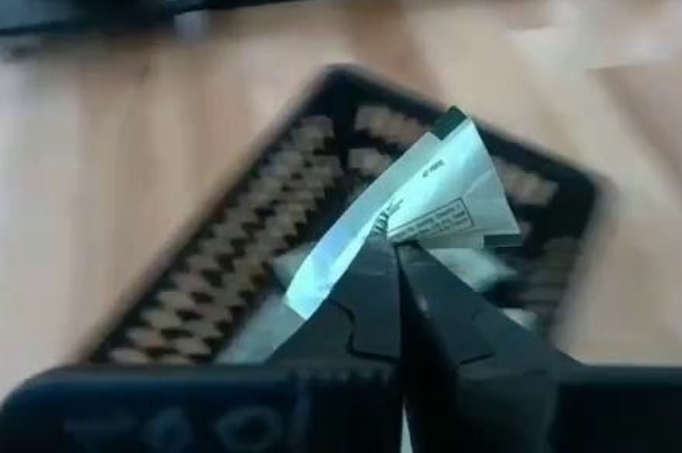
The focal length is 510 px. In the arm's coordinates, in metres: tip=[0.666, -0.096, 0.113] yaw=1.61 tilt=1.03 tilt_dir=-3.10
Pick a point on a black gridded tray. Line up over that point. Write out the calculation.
Black gridded tray: pixel (353, 124)
Where the gripper would land: (382, 394)
Gap right in the picture: about -0.011 m
Gap up in the picture: about 0.087 m
Picture right, in the arm's axes = (cos(yaw), sin(yaw)) = (cos(1.61), sin(1.61)) = (-0.039, 0.999)
Picture up, in the arm's axes = (-sin(yaw), cos(yaw)) = (-0.999, -0.039)
Move = gap right * picture right + gap up * picture up = -0.011 * (-0.039, 0.999) + 0.087 * (-0.999, -0.039) = (-0.086, -0.014) m
New position = tip + move = (0.666, -0.096) + (-0.086, -0.014) = (0.580, -0.110) m
Distance to move = sqrt((-0.086)^2 + (-0.014)^2) = 0.087 m
Lined up already (within 0.02 m)? 0.087 >= 0.02, so no
